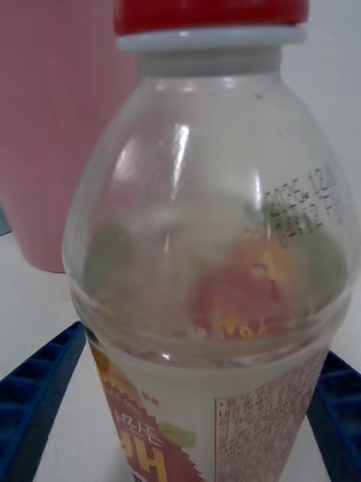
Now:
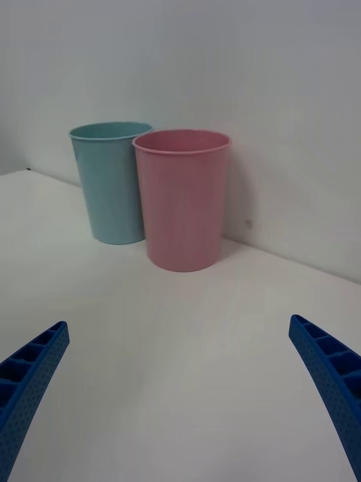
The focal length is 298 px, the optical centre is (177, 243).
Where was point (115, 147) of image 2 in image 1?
out of view
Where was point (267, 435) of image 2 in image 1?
out of view
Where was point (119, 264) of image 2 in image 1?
out of view
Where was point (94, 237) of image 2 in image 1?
out of view
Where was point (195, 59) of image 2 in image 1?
out of view
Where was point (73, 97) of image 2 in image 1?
out of view
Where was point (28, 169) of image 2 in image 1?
out of view
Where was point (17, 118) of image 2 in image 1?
out of view
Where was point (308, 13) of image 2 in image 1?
out of view
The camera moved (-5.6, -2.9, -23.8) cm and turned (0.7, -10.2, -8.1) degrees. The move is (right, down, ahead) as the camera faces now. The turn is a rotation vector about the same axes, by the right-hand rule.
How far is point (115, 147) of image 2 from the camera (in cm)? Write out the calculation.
Match in image 1: out of view, so can't triangulate
Estimated depth ≈ 52.4 cm
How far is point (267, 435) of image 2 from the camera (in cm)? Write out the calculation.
Match in image 1: out of view, so can't triangulate
Estimated depth ≈ 30.9 cm
